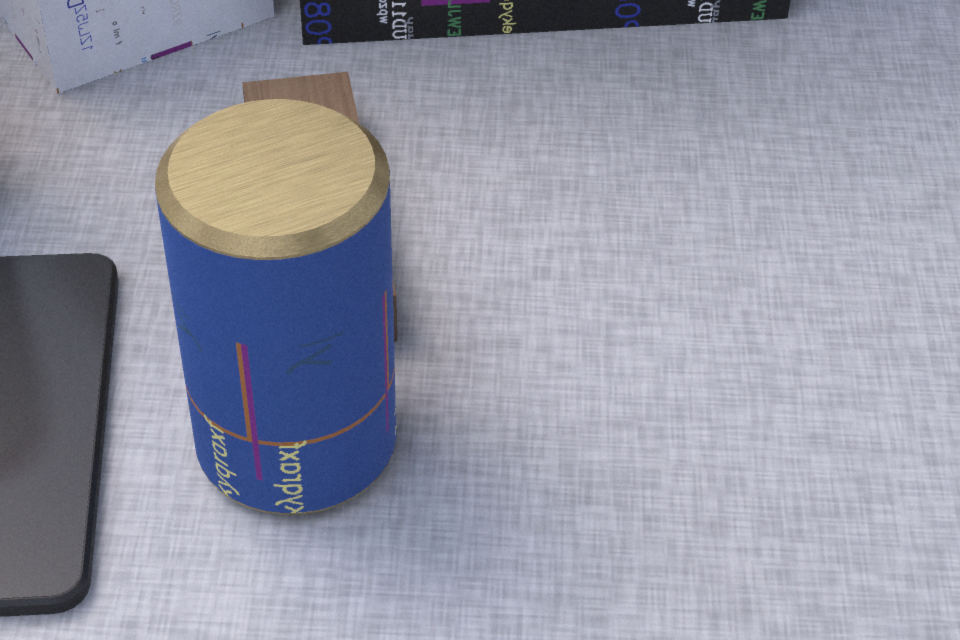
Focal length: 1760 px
what is distance of the can seen at (283, 301) to the camera
In cm, please. -> 48.7 centimeters
Distance of point (717, 429) from the lens? In cm, please. -> 59.0 centimeters
I want to know how far point (268, 230) is from the camera. In cm, please. -> 47.6 centimeters
Note to self: check how much farther point (100, 325) is from the camera than point (207, 298). In cm, please. -> 11.3 centimeters
Depth of point (186, 256) from the viewer? In cm, please. -> 48.6 centimeters
What depth does the camera see point (370, 416) at? In cm, please. -> 54.2 centimeters
How far away from the viewer does point (252, 121) sit? In cm, please. -> 50.7 centimeters
